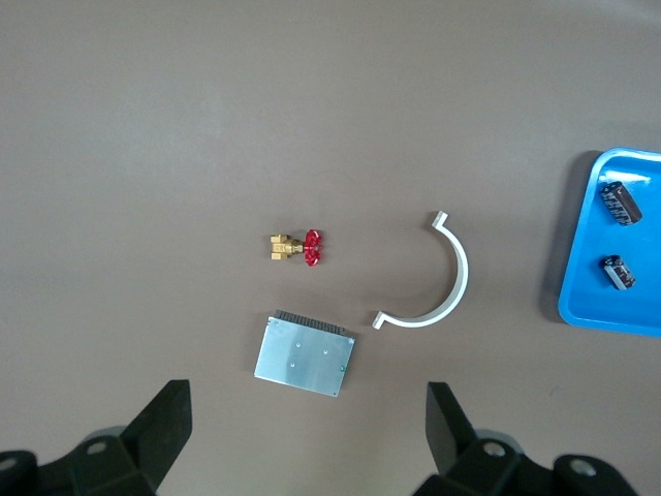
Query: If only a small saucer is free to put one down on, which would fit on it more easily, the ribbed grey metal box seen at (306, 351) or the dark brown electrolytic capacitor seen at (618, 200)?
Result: The dark brown electrolytic capacitor
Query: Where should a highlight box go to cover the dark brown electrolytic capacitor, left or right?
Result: Right
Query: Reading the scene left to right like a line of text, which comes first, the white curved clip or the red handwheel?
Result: The red handwheel
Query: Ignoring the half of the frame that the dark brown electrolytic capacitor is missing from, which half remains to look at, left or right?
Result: Right
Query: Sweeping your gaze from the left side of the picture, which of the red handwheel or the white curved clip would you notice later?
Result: The white curved clip
